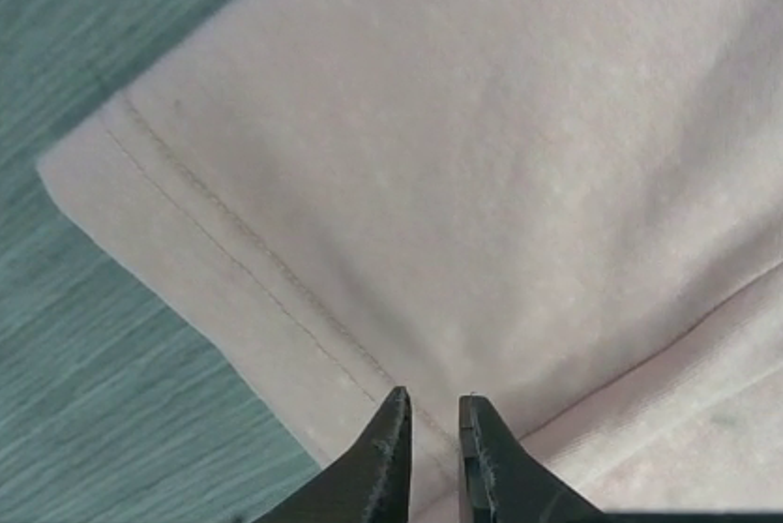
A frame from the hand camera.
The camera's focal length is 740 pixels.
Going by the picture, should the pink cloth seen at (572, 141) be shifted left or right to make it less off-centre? Left
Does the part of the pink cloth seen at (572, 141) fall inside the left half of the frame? No
